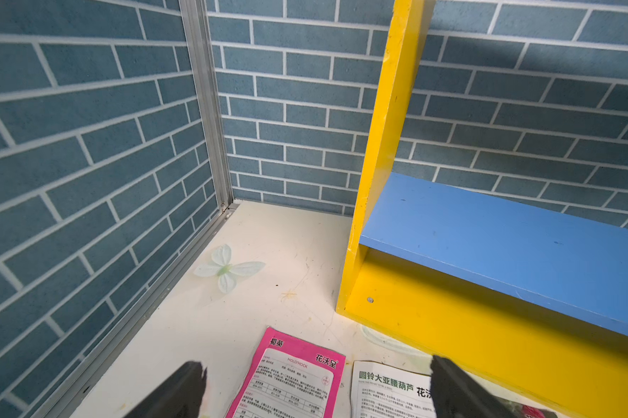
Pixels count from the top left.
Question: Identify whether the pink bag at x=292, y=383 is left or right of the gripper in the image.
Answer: Left.

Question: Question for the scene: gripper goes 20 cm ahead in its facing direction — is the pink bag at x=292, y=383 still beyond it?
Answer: No.

